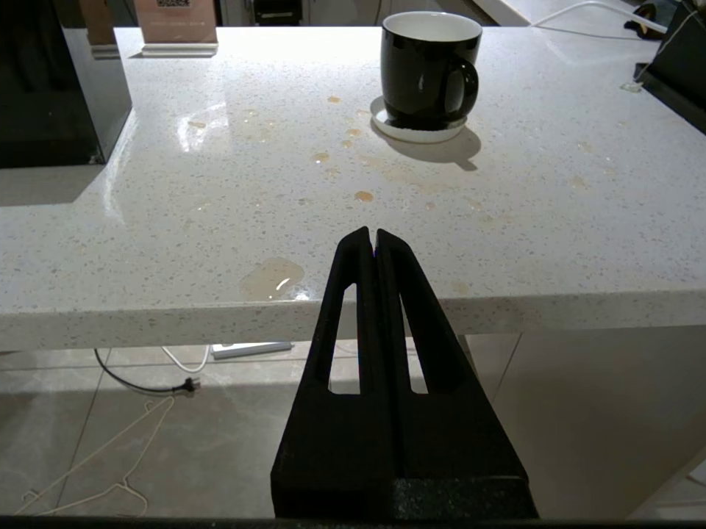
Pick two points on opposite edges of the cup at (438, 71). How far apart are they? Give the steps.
Real span ≈ 9.0 cm
Edge pixels: (380, 68), (477, 74)
Apparent span = √((477 - 380)² + (74 - 68)²) = 97 px
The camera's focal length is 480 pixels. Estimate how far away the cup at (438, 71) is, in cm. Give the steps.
Depth = focal length · real span / apparent span = 480 · 9.0 / 97 = 44.5 cm
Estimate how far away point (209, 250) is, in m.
0.353
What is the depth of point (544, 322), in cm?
34.2
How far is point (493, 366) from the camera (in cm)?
106.4
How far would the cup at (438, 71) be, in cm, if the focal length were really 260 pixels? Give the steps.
Depth = focal length · real span / apparent span = 260 · 9.0 / 97 = 24.1 cm
